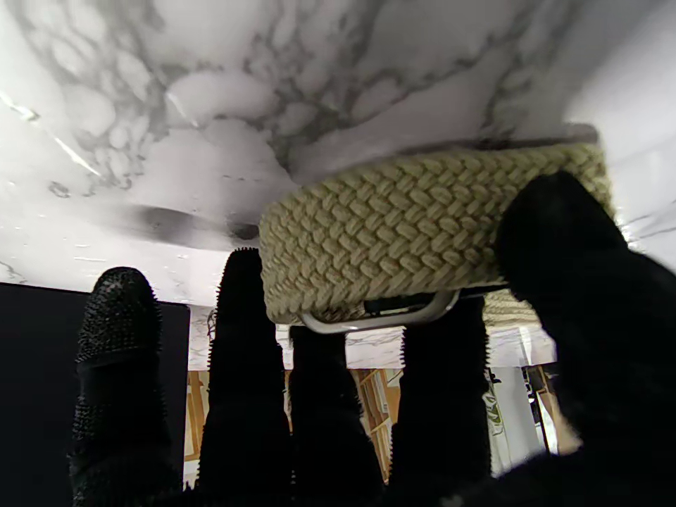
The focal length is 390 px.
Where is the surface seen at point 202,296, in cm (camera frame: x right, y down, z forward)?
(-7.2, 2.2, 20.1)

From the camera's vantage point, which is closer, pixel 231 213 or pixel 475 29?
pixel 475 29

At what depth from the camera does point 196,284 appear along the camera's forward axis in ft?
0.602

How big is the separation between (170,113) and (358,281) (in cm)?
5.4

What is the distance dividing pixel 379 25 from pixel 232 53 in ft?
0.087

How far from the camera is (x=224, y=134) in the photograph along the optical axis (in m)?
0.089

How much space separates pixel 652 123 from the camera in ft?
0.328

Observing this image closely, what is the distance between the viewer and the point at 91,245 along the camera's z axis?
135 mm

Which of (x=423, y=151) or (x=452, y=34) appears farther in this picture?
(x=423, y=151)

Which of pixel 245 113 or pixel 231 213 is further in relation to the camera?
pixel 231 213

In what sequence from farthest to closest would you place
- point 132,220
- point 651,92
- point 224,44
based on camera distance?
point 132,220 > point 651,92 > point 224,44

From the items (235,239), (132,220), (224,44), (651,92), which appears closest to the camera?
(224,44)

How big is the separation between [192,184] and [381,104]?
0.056 metres

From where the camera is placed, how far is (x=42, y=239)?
12.7cm

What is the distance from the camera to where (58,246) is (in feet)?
0.438

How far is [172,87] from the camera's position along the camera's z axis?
7.5cm

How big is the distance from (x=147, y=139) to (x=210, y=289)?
0.378 feet

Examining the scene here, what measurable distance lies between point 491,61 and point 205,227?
0.318 ft

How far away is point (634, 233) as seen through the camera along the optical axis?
172 millimetres

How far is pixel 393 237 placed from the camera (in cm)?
8.5

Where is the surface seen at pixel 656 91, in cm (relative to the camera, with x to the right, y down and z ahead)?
(7.3, -3.7, 8.9)

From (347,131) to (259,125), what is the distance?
21 mm

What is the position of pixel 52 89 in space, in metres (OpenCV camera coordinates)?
(-0.055, -0.032, 0.072)
